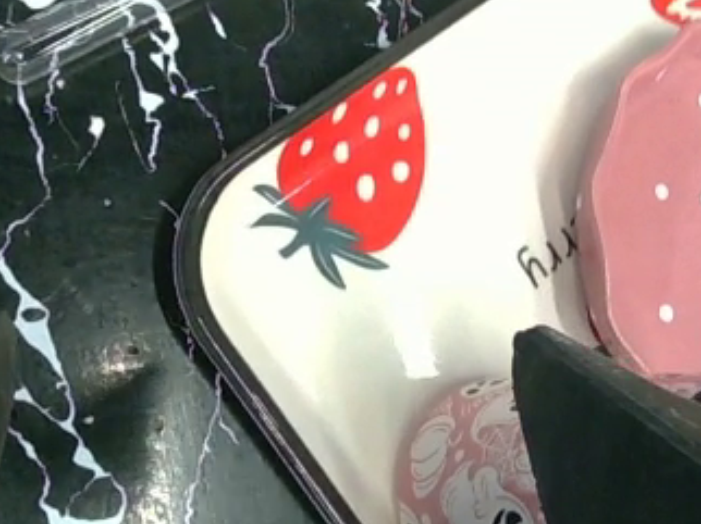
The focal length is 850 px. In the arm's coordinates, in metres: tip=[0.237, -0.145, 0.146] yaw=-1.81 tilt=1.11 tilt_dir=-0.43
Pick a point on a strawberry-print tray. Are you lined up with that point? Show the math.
Strawberry-print tray: pixel (360, 294)
Where the gripper would land if it went straight down: (117, 372)
Gap right in the picture ≈ 0.085 m
Gap up in the picture ≈ 0.030 m
Picture right, in the arm's axes = (cos(yaw), sin(yaw)) = (cos(-1.81), sin(-1.81)) = (-0.237, -0.972)
Picture up, in the arm's axes = (-sin(yaw), cos(yaw)) = (0.972, -0.237)
Move = gap right × picture right + gap up × picture up = 0.085 × (-0.237, -0.972) + 0.030 × (0.972, -0.237) = (0.009, -0.090) m
New position = tip + move = (0.237, -0.145) + (0.009, -0.090) = (0.246, -0.235) m
Length of the move = √(0.009² + (-0.090)²) = 0.090 m
Lined up (within 0.02 m)? 0.090 ≥ 0.02, so no
